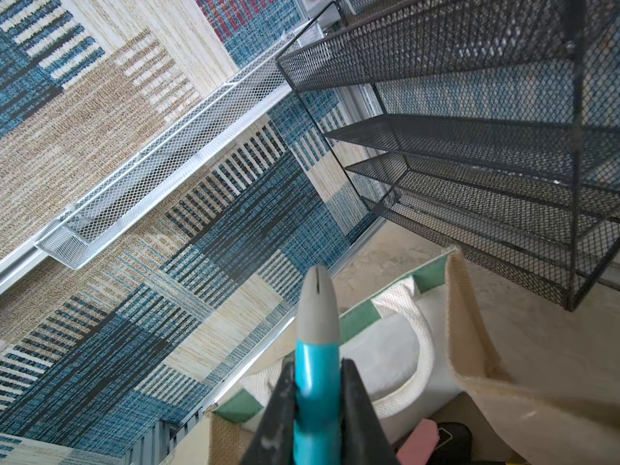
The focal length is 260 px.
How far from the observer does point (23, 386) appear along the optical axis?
0.457 m

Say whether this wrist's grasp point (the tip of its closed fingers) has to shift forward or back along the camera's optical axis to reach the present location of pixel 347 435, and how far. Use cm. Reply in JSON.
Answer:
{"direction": "back", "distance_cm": 2.3}

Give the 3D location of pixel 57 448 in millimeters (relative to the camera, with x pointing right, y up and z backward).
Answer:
(-483, -387, -519)

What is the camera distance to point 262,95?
0.436 m

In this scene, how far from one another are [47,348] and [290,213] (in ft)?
1.538

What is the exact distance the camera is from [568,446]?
0.149 metres

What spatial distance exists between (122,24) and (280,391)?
1.575ft

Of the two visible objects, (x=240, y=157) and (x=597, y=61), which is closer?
(x=597, y=61)

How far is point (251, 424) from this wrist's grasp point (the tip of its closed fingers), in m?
0.196

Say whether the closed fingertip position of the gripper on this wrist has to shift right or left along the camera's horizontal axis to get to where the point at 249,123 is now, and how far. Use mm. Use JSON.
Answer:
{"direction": "left", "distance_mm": 89}

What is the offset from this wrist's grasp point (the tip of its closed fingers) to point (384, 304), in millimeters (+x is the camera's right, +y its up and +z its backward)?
(56, -4, -112)

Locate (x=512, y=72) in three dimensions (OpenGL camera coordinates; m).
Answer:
(0.229, 0.169, -0.286)

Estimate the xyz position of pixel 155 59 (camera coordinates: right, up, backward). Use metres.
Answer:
(-0.225, 0.235, -0.385)

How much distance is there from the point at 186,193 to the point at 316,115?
284 mm

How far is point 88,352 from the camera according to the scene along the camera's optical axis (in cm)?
48.5

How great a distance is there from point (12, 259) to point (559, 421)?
1.929 feet

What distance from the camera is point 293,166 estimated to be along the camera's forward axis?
0.538m

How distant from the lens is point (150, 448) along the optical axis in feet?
1.861

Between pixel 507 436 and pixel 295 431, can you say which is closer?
pixel 295 431

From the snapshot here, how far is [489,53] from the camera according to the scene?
147mm

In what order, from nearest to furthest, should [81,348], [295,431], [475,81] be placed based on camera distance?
[295,431], [475,81], [81,348]

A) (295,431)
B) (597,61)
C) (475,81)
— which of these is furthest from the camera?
(475,81)

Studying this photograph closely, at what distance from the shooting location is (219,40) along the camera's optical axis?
1.350 feet

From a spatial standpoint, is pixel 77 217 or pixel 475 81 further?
pixel 77 217

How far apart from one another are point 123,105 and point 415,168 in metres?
0.493

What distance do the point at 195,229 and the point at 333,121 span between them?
343 mm

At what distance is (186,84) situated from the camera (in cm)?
41.2
